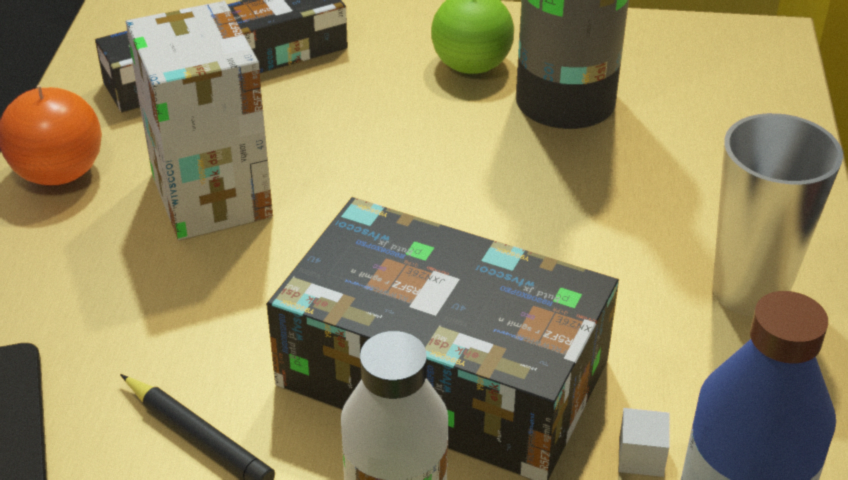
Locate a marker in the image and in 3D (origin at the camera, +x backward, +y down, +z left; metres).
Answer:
(201, 432), at (-0.728, 0.107, 0.124)

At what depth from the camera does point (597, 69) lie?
0.930 metres

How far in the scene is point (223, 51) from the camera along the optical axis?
0.810 m

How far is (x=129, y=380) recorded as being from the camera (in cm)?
76.2

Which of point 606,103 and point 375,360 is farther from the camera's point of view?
point 606,103

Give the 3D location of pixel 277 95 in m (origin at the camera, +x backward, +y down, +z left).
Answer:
(-0.992, -0.110, 0.111)

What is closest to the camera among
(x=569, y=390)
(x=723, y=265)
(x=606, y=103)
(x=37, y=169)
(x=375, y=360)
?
(x=375, y=360)

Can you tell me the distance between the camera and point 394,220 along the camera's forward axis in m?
0.778

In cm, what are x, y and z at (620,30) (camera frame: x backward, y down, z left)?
(-92.4, -14.8, -13.9)

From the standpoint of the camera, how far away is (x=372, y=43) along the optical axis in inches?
41.17

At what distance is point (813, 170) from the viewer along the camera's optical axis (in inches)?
30.87

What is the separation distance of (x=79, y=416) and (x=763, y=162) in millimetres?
435

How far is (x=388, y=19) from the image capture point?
42.22 inches

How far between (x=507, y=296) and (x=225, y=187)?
22.5 centimetres

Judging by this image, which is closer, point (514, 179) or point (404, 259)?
point (404, 259)

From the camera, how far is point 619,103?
3.233ft

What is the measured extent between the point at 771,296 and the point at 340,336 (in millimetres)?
254

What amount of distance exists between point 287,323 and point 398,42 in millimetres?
382

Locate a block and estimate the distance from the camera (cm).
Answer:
(644,442), 70.8 cm
